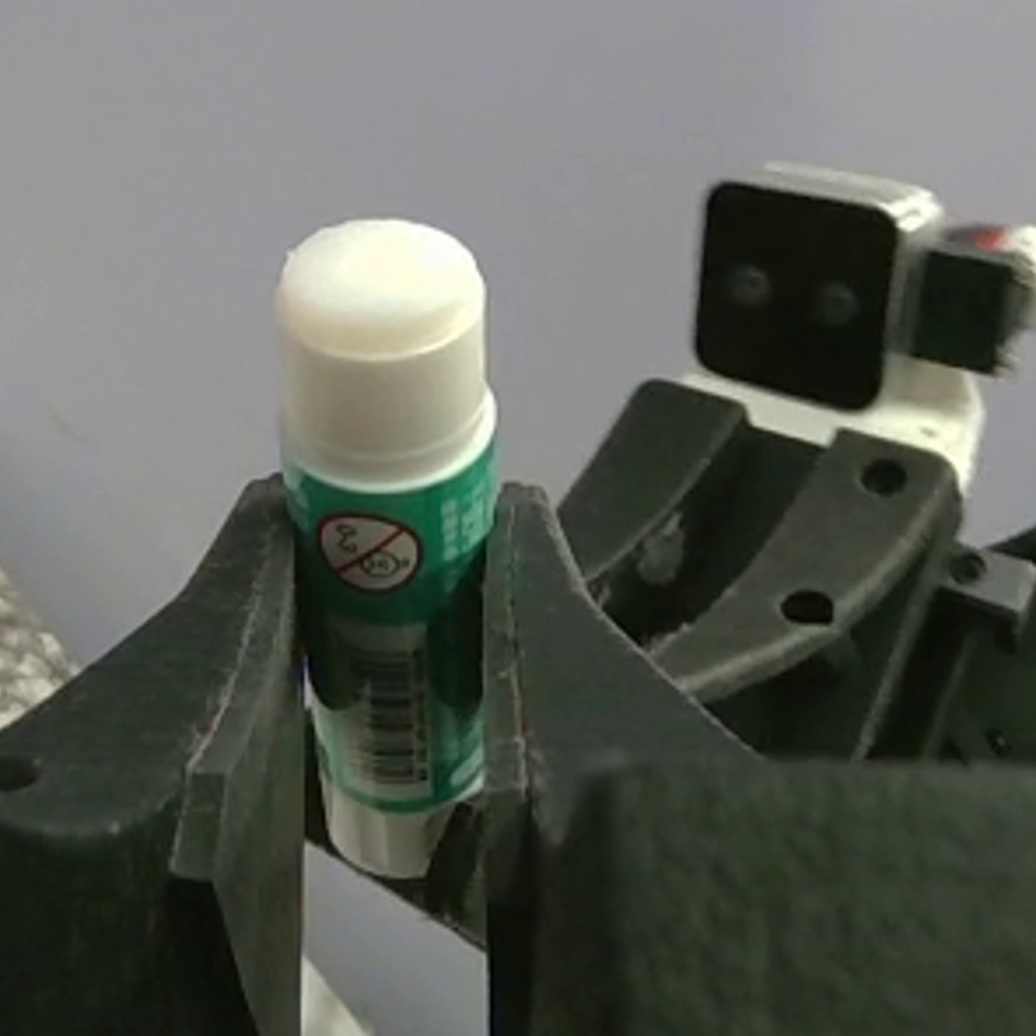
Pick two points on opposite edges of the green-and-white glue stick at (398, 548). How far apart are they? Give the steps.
True size ~ 1.7 cm
Edges: (298, 551), (484, 546)
Size in pixels = sqrt((484 - 298)**2 + (551 - 546)**2) = 186 px
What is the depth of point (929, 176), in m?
0.732
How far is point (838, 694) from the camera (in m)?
0.212
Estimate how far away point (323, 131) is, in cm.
82.6
